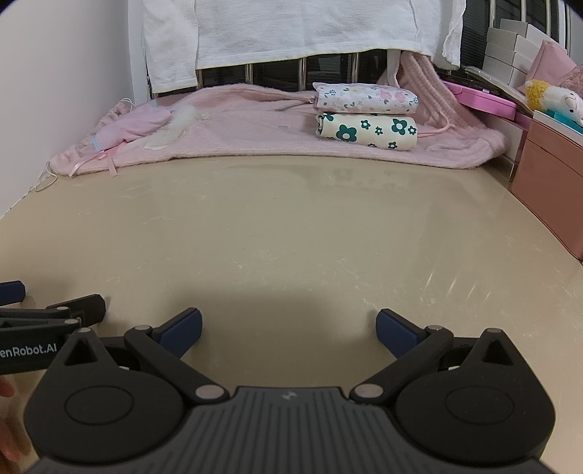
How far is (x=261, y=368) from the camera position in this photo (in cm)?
13.8

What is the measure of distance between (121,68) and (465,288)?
3.043 feet

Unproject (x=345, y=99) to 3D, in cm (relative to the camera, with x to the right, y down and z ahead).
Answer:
(7.9, -20.8, 33.6)

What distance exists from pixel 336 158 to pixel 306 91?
32.5 centimetres

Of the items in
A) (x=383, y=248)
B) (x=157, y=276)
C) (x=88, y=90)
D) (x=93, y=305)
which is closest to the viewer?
(x=93, y=305)

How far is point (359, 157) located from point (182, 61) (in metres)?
0.461

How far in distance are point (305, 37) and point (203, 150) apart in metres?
0.363

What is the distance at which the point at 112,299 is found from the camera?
0.169 m

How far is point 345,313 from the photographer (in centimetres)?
16.7

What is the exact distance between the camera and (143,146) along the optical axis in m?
0.386

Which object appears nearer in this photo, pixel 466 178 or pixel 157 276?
pixel 157 276

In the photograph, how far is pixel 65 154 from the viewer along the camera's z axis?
0.408 m

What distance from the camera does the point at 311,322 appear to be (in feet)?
0.532

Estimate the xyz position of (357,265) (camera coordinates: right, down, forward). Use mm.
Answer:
(51, 13, 201)

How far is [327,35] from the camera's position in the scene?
0.442 meters

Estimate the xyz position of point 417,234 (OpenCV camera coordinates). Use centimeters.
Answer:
(11.8, -1.2, 23.2)

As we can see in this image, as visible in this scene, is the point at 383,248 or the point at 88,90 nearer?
the point at 383,248

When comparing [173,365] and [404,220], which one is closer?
[173,365]

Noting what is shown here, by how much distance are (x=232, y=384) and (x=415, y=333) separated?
0.310 feet

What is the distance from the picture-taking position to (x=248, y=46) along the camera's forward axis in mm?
478

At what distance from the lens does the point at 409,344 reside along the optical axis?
0.106 m

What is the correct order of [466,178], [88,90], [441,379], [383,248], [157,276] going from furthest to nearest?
[88,90]
[466,178]
[383,248]
[157,276]
[441,379]

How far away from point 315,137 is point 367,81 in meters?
0.338
